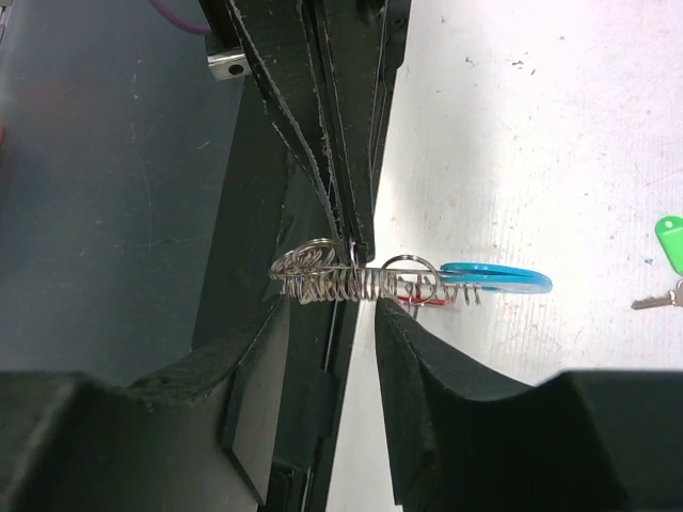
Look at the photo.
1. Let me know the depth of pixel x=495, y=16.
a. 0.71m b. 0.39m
b
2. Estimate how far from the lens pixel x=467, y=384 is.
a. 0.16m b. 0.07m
b
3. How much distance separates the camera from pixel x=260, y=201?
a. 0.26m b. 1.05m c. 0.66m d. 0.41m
d
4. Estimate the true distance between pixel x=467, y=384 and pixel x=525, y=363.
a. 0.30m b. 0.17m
a
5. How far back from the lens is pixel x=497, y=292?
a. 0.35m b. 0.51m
a
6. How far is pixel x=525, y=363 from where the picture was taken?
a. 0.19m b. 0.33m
b
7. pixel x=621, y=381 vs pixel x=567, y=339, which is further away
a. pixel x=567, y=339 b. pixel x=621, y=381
a
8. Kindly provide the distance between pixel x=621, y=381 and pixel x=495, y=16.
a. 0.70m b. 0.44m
b
